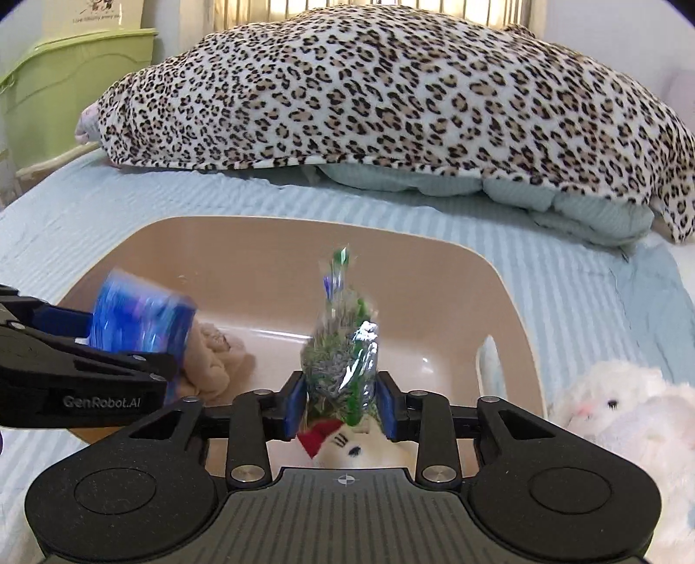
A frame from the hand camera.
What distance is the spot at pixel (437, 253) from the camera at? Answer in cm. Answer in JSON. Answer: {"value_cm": 23.8}
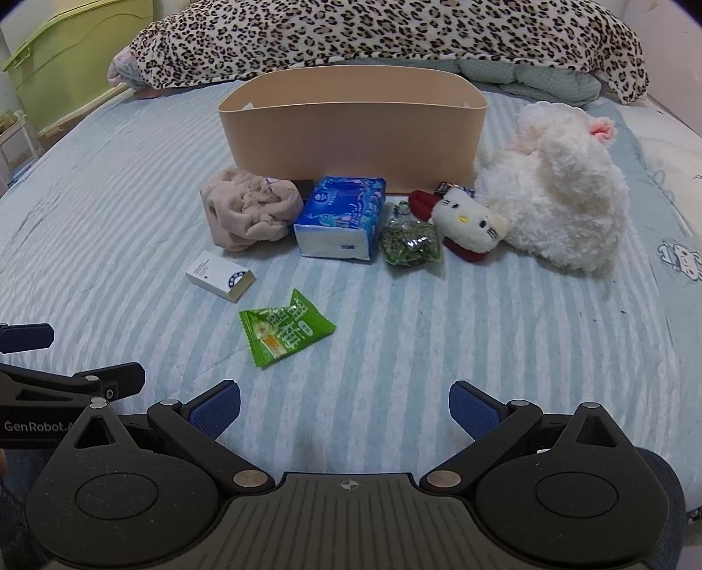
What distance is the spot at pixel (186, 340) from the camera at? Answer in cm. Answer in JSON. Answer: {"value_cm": 25.1}
